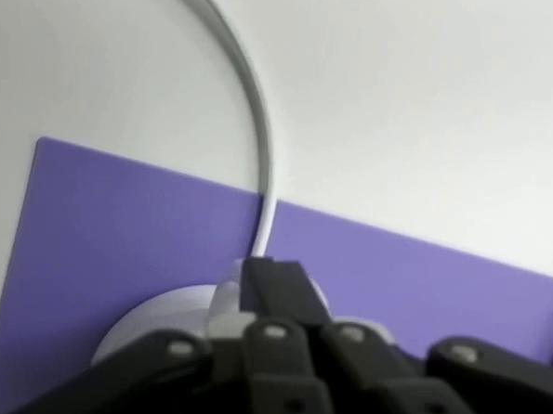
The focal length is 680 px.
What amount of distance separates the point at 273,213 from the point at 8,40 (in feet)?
0.508

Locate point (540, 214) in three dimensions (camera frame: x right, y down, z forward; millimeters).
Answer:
(128, 4, 369)

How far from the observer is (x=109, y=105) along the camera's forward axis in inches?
12.89

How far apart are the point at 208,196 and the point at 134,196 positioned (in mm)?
38

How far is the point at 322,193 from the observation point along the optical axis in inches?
13.87

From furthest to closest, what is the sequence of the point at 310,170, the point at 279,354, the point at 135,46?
the point at 310,170, the point at 135,46, the point at 279,354

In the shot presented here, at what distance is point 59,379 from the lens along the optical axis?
0.362m

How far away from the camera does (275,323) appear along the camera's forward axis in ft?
0.432

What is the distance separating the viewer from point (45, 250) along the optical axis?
0.342 meters

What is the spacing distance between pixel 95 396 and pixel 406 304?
0.941ft

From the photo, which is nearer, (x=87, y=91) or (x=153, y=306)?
(x=87, y=91)

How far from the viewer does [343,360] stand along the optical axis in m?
0.123

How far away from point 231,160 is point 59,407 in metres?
0.250

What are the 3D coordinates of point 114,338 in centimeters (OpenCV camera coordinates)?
(-8.4, 6.9, 34.6)

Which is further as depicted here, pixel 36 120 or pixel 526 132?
pixel 526 132

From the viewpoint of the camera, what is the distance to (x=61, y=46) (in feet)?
1.042

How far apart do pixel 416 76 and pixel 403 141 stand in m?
0.031

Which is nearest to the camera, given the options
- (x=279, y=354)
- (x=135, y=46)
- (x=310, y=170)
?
(x=279, y=354)

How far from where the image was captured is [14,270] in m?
0.343

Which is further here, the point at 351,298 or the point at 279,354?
the point at 351,298

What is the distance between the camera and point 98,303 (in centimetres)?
35.3

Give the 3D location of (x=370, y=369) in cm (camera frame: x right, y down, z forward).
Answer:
(1.5, 2.7, 11.8)

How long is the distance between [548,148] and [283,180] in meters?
0.128
